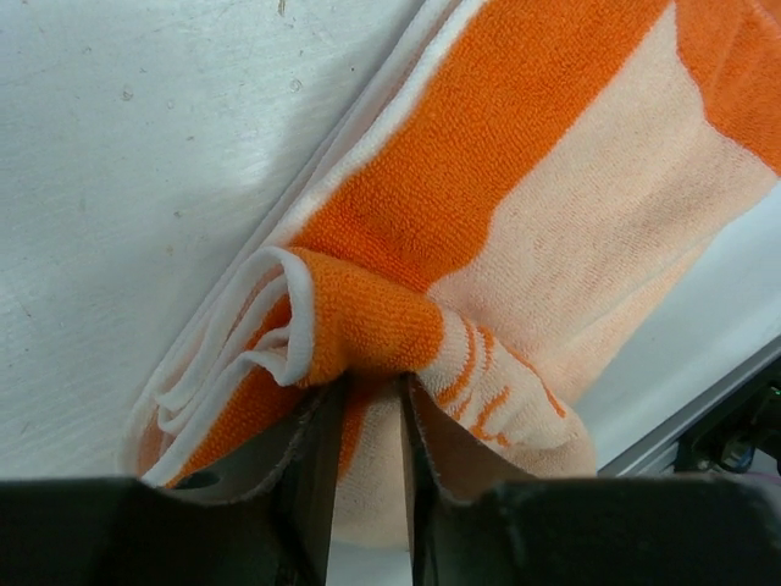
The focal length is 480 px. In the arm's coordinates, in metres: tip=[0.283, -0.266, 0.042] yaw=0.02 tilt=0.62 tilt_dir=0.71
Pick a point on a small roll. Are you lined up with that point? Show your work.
Small roll: at (366, 322)
Spot straight below the gripper: (372, 375)
Error right in the image ≈ -0.008 m
Error up in the image ≈ 0.028 m
Image right, in the arm's axes = (cos(yaw), sin(yaw)) = (cos(0.02), sin(0.02)) = (1.000, 0.020)
Image up, in the arm's axes = (-sin(yaw), cos(yaw)) = (-0.020, 1.000)
Move = error right × image right + error up × image up = -0.008 × (1.000, 0.020) + 0.028 × (-0.020, 1.000) = (-0.009, 0.028) m
Target = tip + move = (0.283, -0.266) + (-0.009, 0.028) = (0.274, -0.238) m
Distance to move = √((-0.009)² + 0.028²) = 0.029 m
Lined up (within 0.02 m)? 0.029 ≥ 0.02, so no
